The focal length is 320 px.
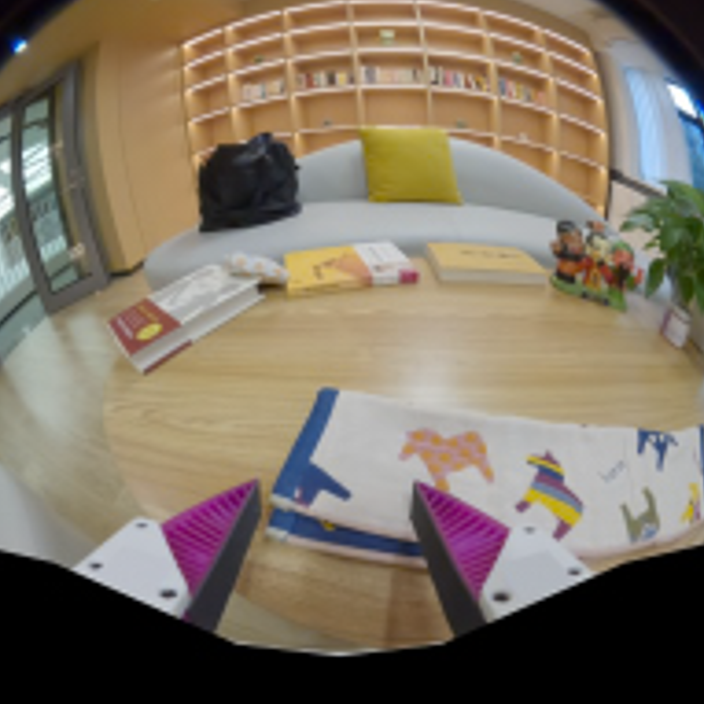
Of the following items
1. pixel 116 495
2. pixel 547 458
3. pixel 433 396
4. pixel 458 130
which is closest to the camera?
pixel 547 458

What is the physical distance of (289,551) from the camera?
0.187 m

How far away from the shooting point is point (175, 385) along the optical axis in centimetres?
32.6

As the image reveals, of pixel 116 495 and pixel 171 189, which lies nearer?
pixel 116 495

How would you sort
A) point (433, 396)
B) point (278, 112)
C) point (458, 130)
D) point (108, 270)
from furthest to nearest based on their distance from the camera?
point (278, 112) > point (458, 130) > point (108, 270) > point (433, 396)

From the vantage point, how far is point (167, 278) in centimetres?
89.0

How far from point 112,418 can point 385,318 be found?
357mm

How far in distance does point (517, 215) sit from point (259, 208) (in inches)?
40.96

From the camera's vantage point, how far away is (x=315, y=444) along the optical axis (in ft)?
0.823

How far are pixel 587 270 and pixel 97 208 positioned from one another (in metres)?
2.758

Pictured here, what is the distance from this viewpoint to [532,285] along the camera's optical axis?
0.490 metres

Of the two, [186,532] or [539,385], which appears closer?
[186,532]

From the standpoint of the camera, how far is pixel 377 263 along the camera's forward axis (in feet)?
1.667

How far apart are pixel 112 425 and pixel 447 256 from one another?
1.794 feet

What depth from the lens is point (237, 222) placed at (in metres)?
1.009

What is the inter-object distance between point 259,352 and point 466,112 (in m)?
2.925

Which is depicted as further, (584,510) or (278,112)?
(278,112)

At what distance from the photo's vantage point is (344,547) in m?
0.187

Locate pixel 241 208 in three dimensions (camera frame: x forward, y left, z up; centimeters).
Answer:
(99.4, 37.8, 50.3)

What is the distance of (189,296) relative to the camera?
423 millimetres

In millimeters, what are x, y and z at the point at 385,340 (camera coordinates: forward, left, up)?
(373, -39, 13)

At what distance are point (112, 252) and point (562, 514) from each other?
2.759 meters

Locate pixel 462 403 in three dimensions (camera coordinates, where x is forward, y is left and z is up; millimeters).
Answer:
(290, -105, -48)
